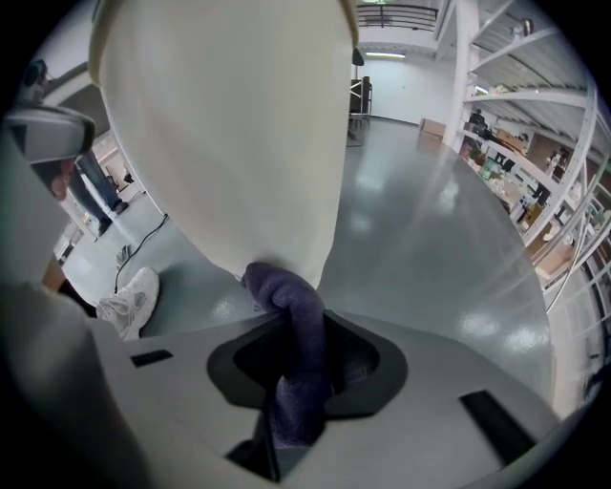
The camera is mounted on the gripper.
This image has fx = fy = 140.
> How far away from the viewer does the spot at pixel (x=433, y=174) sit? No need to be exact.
62 centimeters.
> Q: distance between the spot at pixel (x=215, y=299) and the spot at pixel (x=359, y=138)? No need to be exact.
157 centimeters.
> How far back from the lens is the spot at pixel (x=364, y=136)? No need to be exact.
127 centimeters.
